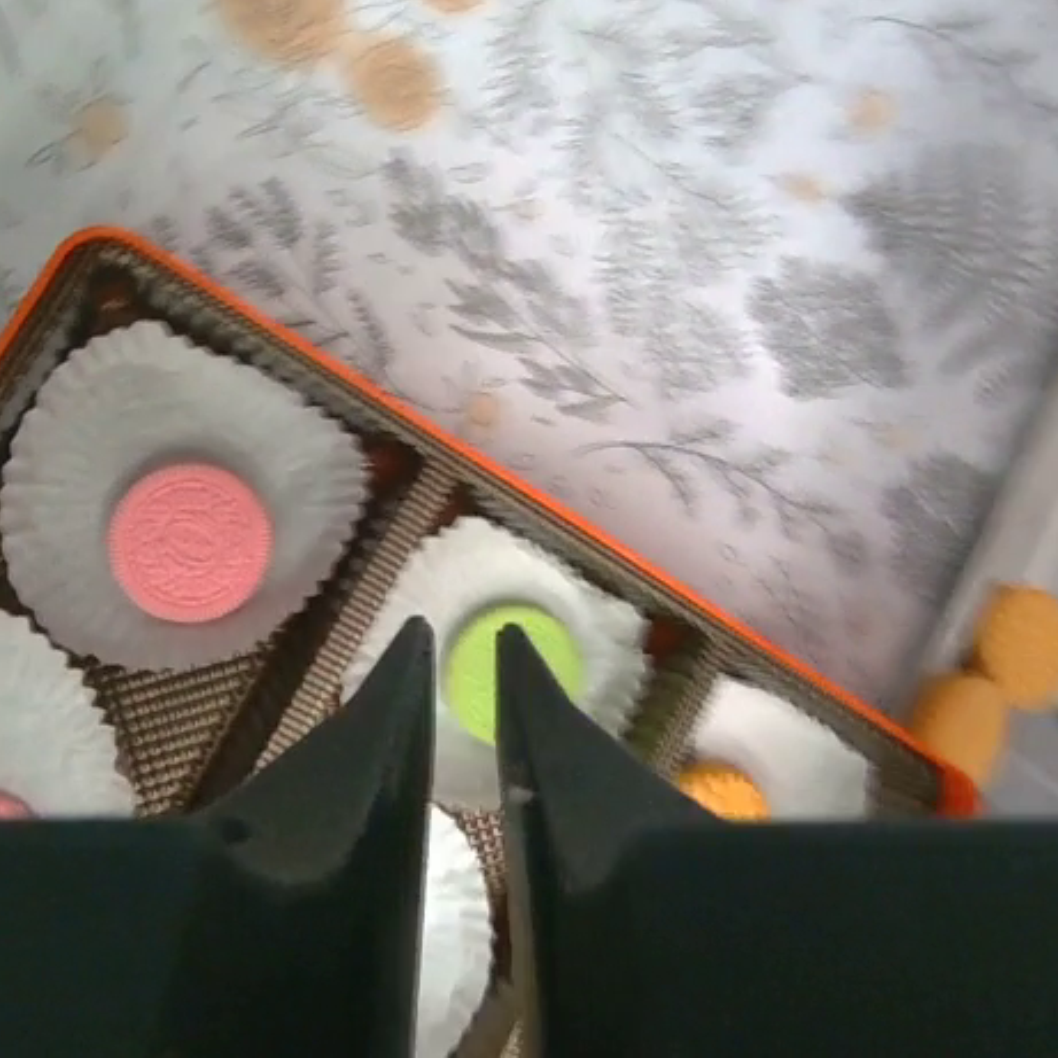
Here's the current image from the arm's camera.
Tell me how wide the pink cookie seen at [189, 535] is.
44 millimetres
what is distance of the orange cookie seen at [1027, 634] to the camera
385 millimetres
From where this photo was taken, how far away is the pink cookie seen at [189, 535]?
275 millimetres
